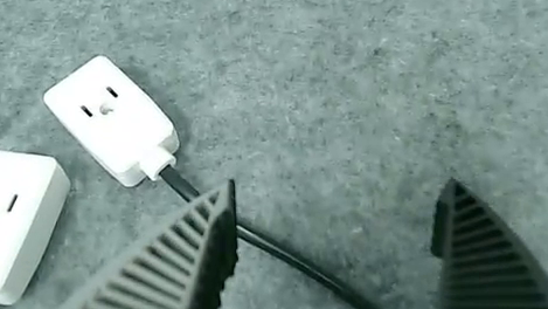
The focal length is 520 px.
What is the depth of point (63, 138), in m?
0.217
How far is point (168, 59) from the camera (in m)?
0.239
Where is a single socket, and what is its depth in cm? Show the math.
Pixel: (110, 117)
Edges: (86, 150), (146, 94)
Size in the image = √((146 − 86)² + (150 − 94)²) = 82 px
True size ≈ 3.0 cm
Depth = focal length × true size / size in the image = 520 × 3.0 / 82 = 19.0 cm
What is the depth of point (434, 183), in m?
0.206
